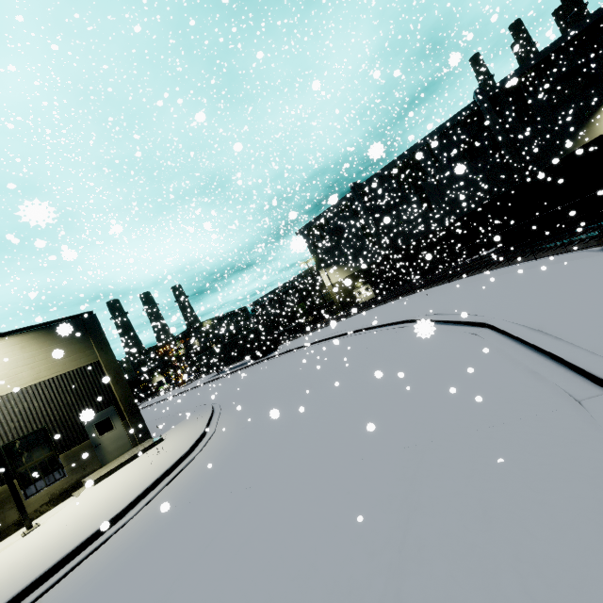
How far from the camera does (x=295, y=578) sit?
386 centimetres

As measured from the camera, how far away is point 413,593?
9.95 feet

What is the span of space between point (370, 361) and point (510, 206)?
60.8ft

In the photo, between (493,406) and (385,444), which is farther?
(385,444)

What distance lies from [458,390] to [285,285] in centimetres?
6296

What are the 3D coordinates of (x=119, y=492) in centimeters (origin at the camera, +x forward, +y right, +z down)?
(1023, -619, 648)

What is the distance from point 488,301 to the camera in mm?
11898

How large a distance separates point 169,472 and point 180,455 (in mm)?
836

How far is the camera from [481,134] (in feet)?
113

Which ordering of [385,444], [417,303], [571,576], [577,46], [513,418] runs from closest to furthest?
[571,576], [513,418], [385,444], [417,303], [577,46]

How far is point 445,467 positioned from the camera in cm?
454

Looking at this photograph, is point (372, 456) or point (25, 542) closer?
point (372, 456)

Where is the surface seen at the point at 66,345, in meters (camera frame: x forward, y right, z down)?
(15.44, -12.04, 2.24)

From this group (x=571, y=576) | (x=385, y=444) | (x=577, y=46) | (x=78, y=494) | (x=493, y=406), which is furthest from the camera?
(x=577, y=46)

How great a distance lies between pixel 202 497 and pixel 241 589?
3859mm

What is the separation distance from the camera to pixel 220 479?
26.3 feet

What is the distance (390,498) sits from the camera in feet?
14.6

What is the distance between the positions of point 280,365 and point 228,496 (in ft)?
56.8

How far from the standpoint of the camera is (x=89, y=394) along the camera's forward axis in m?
15.4

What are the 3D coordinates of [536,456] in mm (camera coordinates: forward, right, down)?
(3953, 3082, 2032)

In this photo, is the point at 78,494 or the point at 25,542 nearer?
the point at 25,542

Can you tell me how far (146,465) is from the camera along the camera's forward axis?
1195cm

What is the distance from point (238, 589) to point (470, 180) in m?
42.5
